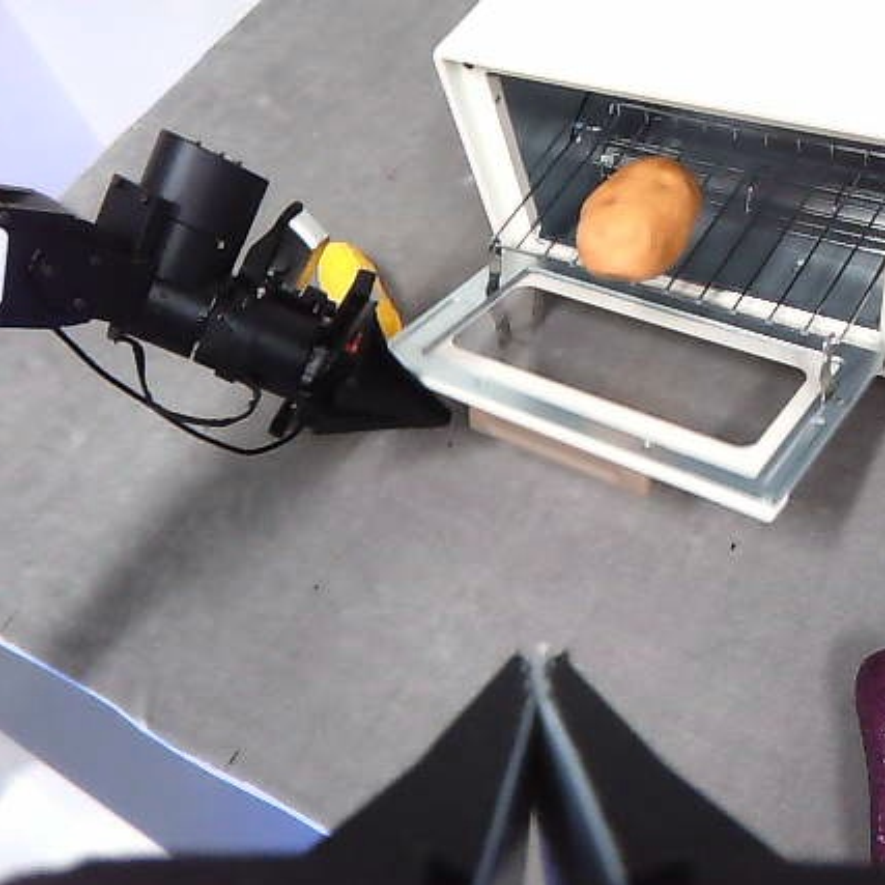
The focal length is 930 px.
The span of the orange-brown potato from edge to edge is 7 centimetres.
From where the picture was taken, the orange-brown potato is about 56 centimetres away.
